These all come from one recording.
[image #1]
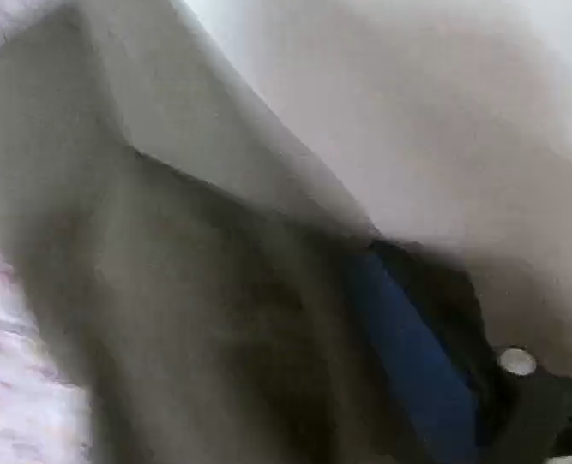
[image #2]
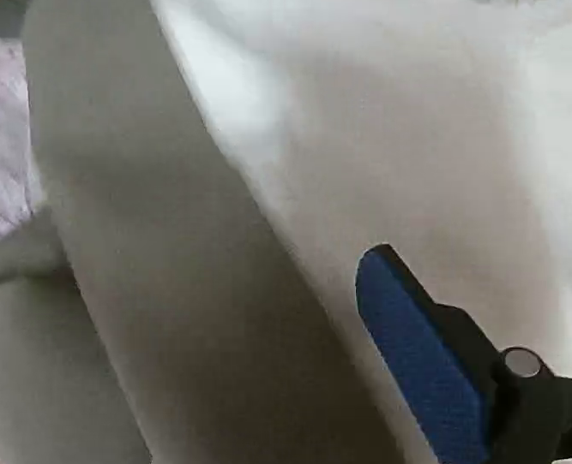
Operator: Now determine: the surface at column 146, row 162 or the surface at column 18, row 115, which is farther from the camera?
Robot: The surface at column 18, row 115
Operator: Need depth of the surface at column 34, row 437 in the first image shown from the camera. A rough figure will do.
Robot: 15 cm
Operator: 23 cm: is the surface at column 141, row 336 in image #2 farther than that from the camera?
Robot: No
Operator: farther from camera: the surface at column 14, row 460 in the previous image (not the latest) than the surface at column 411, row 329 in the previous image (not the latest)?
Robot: Yes
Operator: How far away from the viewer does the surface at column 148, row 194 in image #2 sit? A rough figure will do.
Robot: 15 cm
